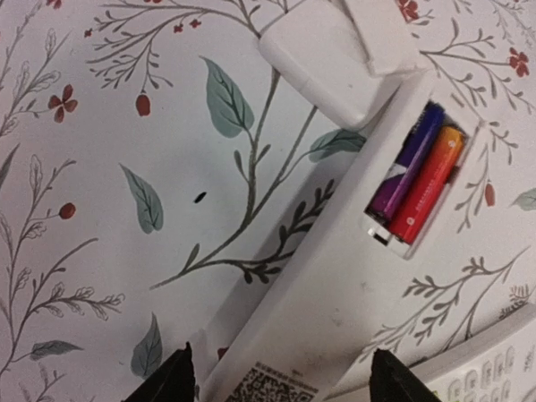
Of the long white plastic remote at <491, 371> and the red-orange battery at <407, 223>, the manipulator's fingertips sit nearer to the red-orange battery.
The displacement from the fingertips to the purple-blue battery at <394, 188> in the end-effector frame is 34 millimetres to the right, 55 millimetres up and 22 millimetres forward.
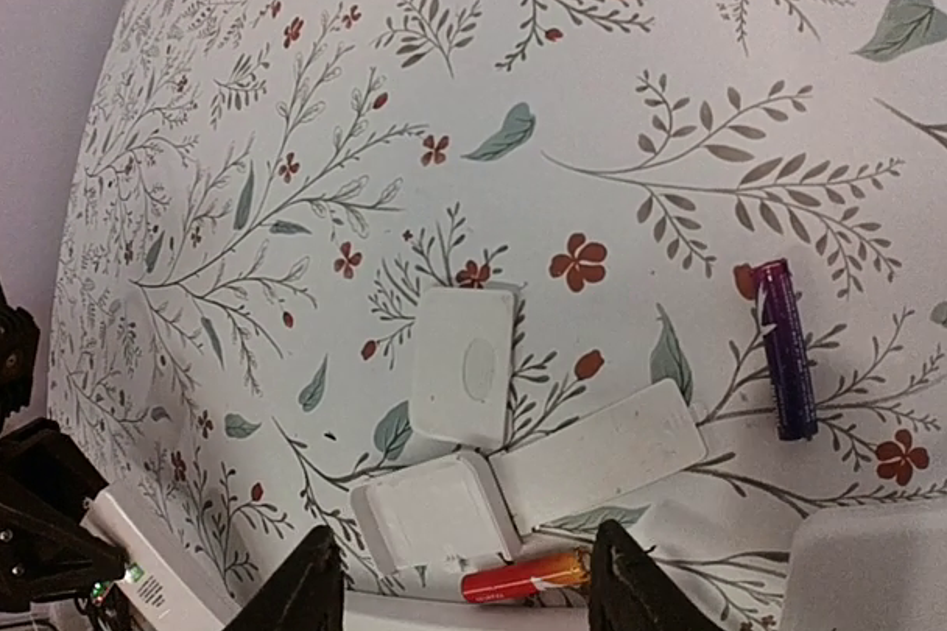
Of the orange battery at <559, 571> and the purple-blue battery at <774, 290>, the manipulator's fingertips sit nearer to the orange battery.
